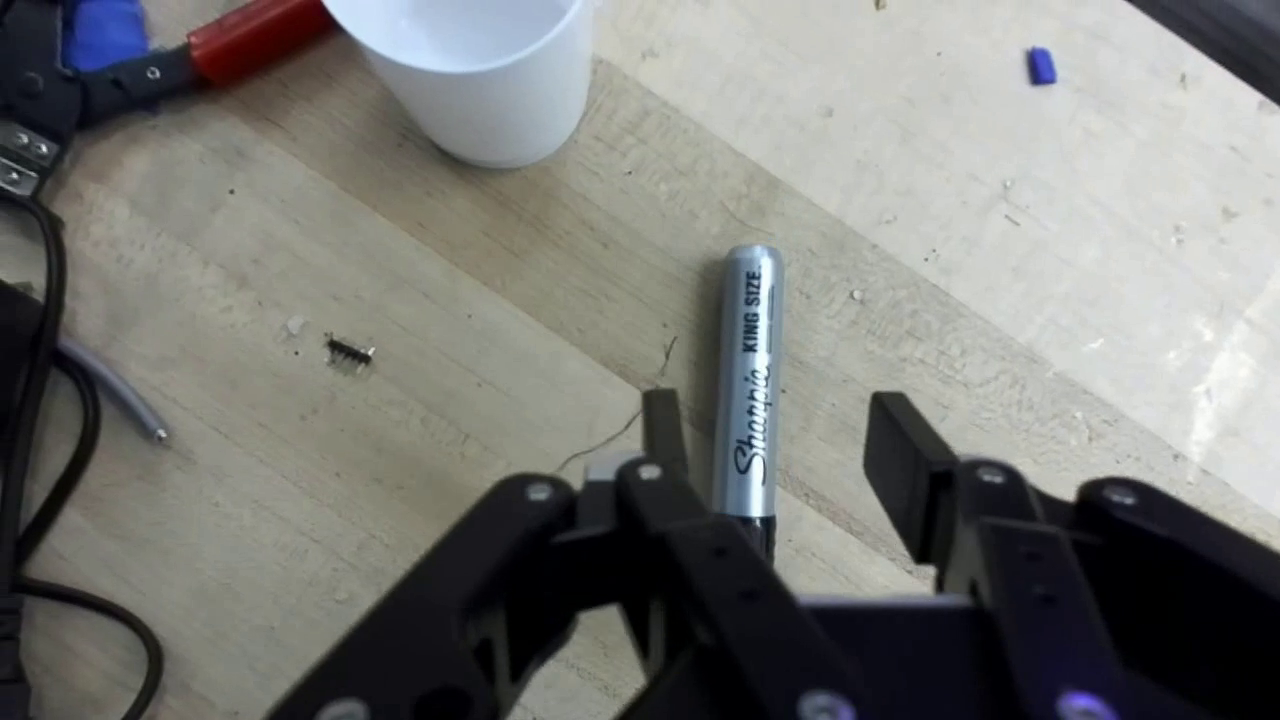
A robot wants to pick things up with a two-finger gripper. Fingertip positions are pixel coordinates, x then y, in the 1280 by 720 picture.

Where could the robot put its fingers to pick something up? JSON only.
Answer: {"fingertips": [[685, 387], [807, 394]]}

